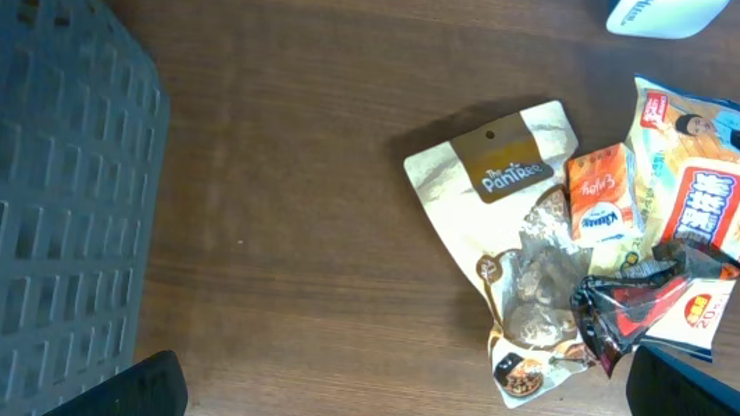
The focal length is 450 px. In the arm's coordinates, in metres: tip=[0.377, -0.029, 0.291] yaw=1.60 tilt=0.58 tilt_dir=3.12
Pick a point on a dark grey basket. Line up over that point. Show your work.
Dark grey basket: at (64, 95)
Where the gripper would land: (394, 295)
Gap right in the image ≈ -0.188 m
Gap up in the image ≈ 0.116 m
Image right, in the arm's axes = (cos(yaw), sin(yaw)) = (cos(1.60), sin(1.60)) = (-0.029, 1.000)
Image up, in the arm's axes = (-sin(yaw), cos(yaw)) = (-1.000, -0.029)
Move = gap right * image right + gap up * image up = -0.188 * (-0.029, 1.000) + 0.116 * (-1.000, -0.029) = (-0.111, -0.191) m
Goal = tip + move = (0.377, -0.029) + (-0.111, -0.191) = (0.266, -0.220) m
Distance to move = sqrt((-0.111)^2 + (-0.191)^2) = 0.221 m
Lined up before the move (within 0.02 m)? 0.221 >= 0.02, so no
